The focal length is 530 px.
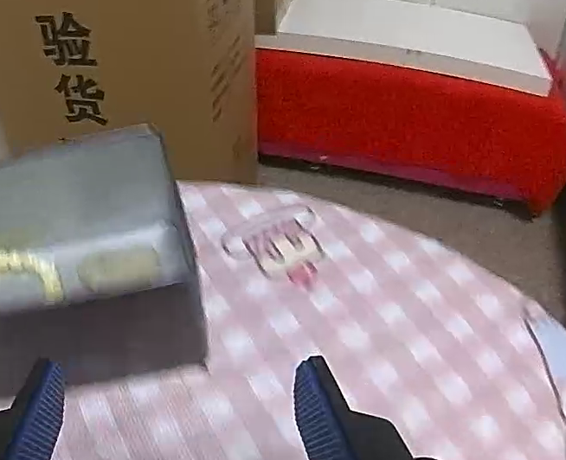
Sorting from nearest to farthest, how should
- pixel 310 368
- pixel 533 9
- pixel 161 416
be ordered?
pixel 310 368, pixel 161 416, pixel 533 9

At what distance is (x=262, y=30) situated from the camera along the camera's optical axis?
1.151 m

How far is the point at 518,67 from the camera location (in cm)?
110.0

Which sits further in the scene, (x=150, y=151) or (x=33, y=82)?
(x=33, y=82)

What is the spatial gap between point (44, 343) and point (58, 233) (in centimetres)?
9.7

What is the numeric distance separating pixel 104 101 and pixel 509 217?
3.355ft

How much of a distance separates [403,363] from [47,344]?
158 millimetres

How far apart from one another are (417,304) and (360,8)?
118.1cm

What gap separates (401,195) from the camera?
135.3 cm

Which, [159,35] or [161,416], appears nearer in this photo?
[161,416]

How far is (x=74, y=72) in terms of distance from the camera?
2.748ft

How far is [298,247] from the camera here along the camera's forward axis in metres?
0.289

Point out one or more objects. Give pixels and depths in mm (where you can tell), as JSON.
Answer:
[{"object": "grey metal tin", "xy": [41, 340], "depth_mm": 190}, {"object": "tall cardboard box", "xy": [111, 2], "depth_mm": 725}, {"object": "pale flat pendant", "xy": [116, 267]}, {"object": "pink checked table", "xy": [395, 329], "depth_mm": 255}]

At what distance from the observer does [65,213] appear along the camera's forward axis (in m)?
0.266

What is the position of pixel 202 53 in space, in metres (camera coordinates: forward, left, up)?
(0.793, 0.117, 0.275)

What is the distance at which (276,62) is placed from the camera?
1.145 metres

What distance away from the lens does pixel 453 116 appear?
3.748 ft

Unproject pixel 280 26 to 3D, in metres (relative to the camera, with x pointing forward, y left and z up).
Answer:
(1.180, -0.007, 0.469)
